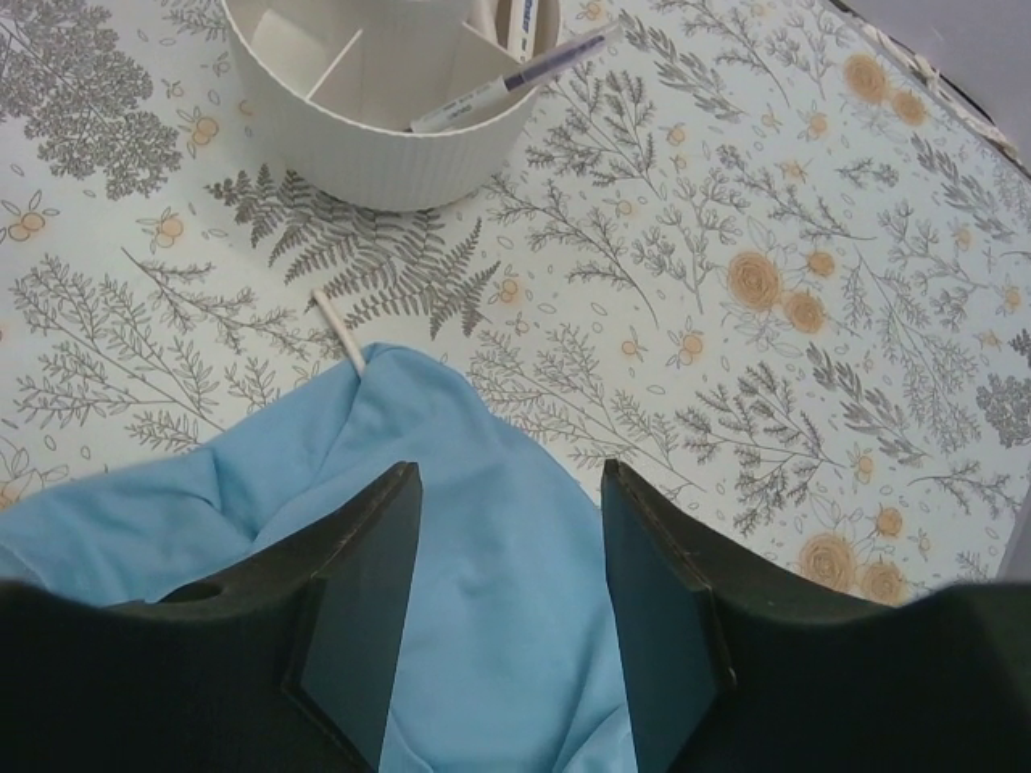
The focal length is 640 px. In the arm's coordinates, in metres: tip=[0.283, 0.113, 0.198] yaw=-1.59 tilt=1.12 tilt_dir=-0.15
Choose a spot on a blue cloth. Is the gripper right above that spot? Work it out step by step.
Blue cloth: pixel (509, 677)
Where the gripper would land: (422, 509)
Error right in the image ≈ 0.044 m
Error up in the image ≈ -0.080 m
Image right, in the arm's axes = (cos(yaw), sin(yaw)) = (cos(-1.59), sin(-1.59)) = (-0.019, -1.000)
Image up, in the arm's axes = (-sin(yaw), cos(yaw)) = (1.000, -0.019)
Move = error right * image right + error up * image up = 0.044 * (-0.019, -1.000) + (-0.080) * (1.000, -0.019) = (-0.081, -0.042) m
Goal = tip + move = (0.283, 0.113) + (-0.081, -0.042) = (0.202, 0.071) m
Distance to move = sqrt((-0.081)^2 + (-0.042)^2) = 0.091 m
Lined up (within 0.02 m)? 0.091 >= 0.02, so no
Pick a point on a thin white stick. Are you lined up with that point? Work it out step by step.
Thin white stick: pixel (324, 301)
Where the gripper would land: (422, 509)
Error right in the image ≈ -0.055 m
Error up in the image ≈ 0.104 m
Image right, in the arm's axes = (cos(yaw), sin(yaw)) = (cos(-1.59), sin(-1.59)) = (-0.019, -1.000)
Image up, in the arm's axes = (-sin(yaw), cos(yaw)) = (1.000, -0.019)
Move = error right * image right + error up * image up = -0.055 * (-0.019, -1.000) + 0.104 * (1.000, -0.019) = (0.105, 0.053) m
Goal = tip + move = (0.283, 0.113) + (0.105, 0.053) = (0.388, 0.166) m
Distance to move = sqrt(0.105^2 + 0.053^2) = 0.118 m
Lined up (within 0.02 m)? 0.118 >= 0.02, so no
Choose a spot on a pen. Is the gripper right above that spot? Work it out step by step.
Pen: pixel (542, 68)
Where the gripper would land: (422, 509)
Error right in the image ≈ 0.032 m
Error up in the image ≈ 0.183 m
Image right, in the arm's axes = (cos(yaw), sin(yaw)) = (cos(-1.59), sin(-1.59)) = (-0.019, -1.000)
Image up, in the arm's axes = (-sin(yaw), cos(yaw)) = (1.000, -0.019)
Move = error right * image right + error up * image up = 0.032 * (-0.019, -1.000) + 0.183 * (1.000, -0.019) = (0.182, -0.035) m
Goal = tip + move = (0.283, 0.113) + (0.182, -0.035) = (0.465, 0.078) m
Distance to move = sqrt(0.182^2 + (-0.035)^2) = 0.185 m
Lined up (within 0.02 m)? 0.185 >= 0.02, so no
